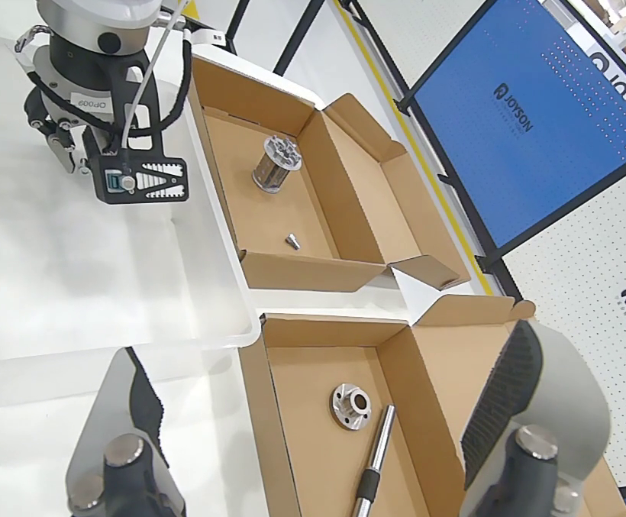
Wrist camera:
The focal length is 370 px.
Give me the direct distance from the steel rod near 372,480 to point 366,51. Use a full sentence. Between the steel rod near 372,480 and point 366,51, the distance is 3.205 m.
Report the depth value at the steel rod near 372,480. Use a full sentence. The distance from the camera to the steel rod near 372,480 is 0.346 m.
Point 43,201 from the metal flange near 353,406, distance? Use a full sentence. distance from point 43,201 to the metal flange near 353,406 is roughly 0.373 m
Could you estimate how much farther point 366,51 is from the camera than the metal flange near 353,406? Use a full sentence. The additional distance from the camera to point 366,51, beyond the metal flange near 353,406, is 2.577 m.
What's the z-distance of point 43,201 from the camera? Use a full sentence. The z-distance from the camera to point 43,201 is 0.371 m.
camera to point 509,31 distance pls
Use a full sentence. From the viewpoint of this photo, point 509,31 is 2.231 m away.
Quick one: depth of point 121,276? Use a full sentence. The range from the camera to point 121,276 is 0.367 m.
Between point 542,160 and point 221,118, which is at greater depth? Use a full sentence. Of point 542,160 and point 221,118, the one sitting further away is point 542,160.
